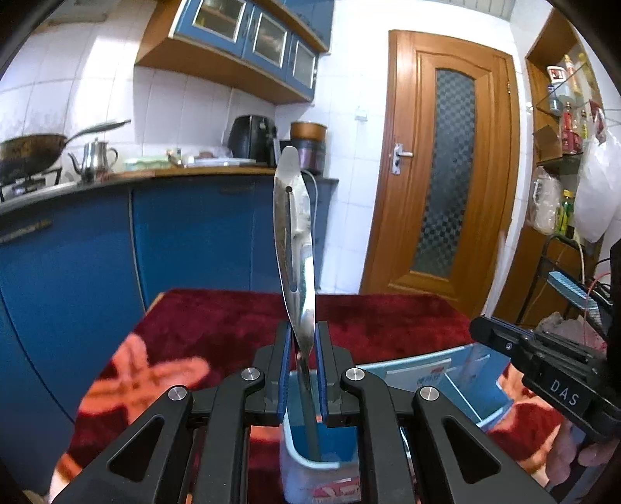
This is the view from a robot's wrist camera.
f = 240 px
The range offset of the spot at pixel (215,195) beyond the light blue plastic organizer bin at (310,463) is 60cm.
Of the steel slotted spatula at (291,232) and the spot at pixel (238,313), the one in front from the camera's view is the steel slotted spatula at (291,232).
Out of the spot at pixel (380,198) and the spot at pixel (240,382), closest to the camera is the spot at pixel (240,382).
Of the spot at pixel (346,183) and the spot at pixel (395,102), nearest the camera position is the spot at pixel (395,102).
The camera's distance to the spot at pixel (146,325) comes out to 27cm.
